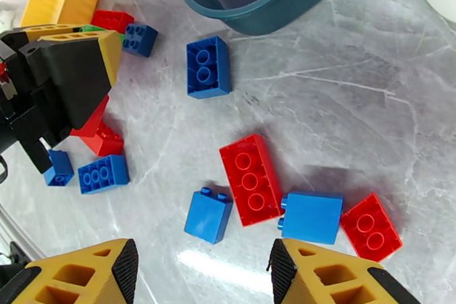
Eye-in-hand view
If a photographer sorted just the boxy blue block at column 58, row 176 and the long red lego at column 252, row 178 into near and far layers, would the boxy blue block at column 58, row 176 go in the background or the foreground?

the background

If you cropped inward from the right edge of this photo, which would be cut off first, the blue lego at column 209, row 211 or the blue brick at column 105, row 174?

the blue lego

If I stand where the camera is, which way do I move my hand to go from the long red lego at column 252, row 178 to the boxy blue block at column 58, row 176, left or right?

left

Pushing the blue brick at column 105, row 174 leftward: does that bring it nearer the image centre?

no

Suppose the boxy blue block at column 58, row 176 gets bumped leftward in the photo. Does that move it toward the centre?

no

